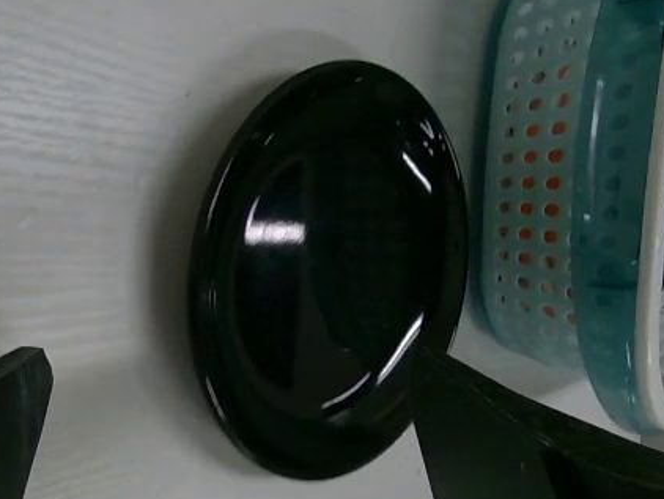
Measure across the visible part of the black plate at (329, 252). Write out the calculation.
True size ≈ 14.2 cm
Opposite edges: (308, 477), (349, 62)
Size in the image = sqrt((349 - 308)^2 + (477 - 62)^2) = 417 px
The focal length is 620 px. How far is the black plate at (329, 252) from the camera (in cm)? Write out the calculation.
Depth = focal length * true size / size in the image = 620 * 14.2 / 417 = 21.1 cm
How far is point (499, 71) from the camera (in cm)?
26.8
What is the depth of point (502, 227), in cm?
27.2
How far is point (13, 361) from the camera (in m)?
0.133
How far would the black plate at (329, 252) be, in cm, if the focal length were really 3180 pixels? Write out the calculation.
Depth = focal length * true size / size in the image = 3180 * 14.2 / 417 = 108.3 cm
